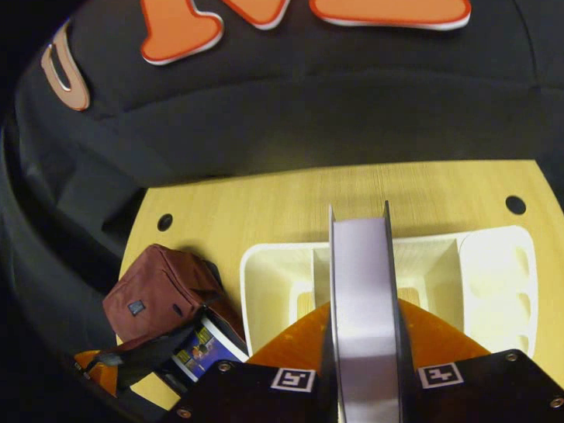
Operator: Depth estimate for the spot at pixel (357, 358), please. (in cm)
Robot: 9.9cm, roughly.
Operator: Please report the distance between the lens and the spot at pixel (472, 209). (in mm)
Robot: 383mm or so.
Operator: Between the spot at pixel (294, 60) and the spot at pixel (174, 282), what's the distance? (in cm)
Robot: The distance is about 39.5cm.
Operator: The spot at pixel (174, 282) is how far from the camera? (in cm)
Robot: Roughly 37.2cm from the viewpoint.
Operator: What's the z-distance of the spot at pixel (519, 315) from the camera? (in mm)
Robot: The depth is 165mm.
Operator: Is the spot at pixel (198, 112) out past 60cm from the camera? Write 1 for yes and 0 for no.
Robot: 0
